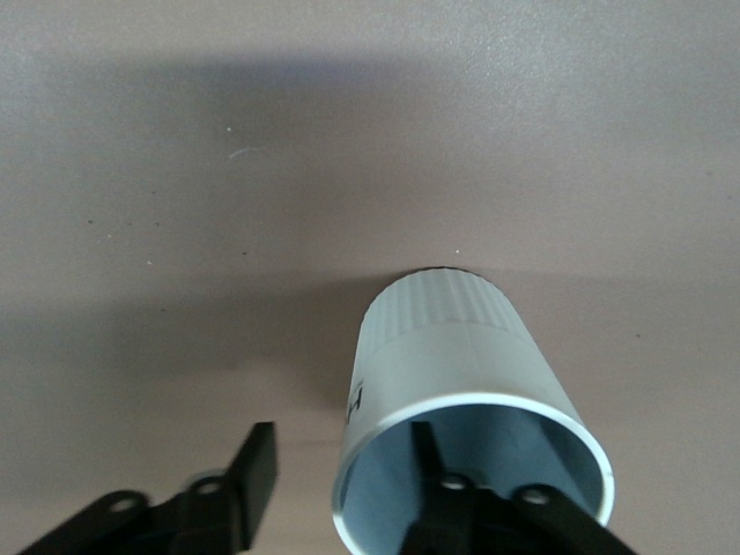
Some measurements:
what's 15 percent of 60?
9

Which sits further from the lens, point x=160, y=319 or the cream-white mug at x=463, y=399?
Point x=160, y=319 sits farther back.

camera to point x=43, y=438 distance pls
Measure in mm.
It's roughly 258 millimeters from the lens.

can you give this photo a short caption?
a black gripper with one finger inside a white cup on a plain beige-grey surface.

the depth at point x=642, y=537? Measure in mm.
Looks like 266 millimeters.

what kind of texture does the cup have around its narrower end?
fine ridges running lengthwise

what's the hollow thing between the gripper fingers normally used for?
holding drinks

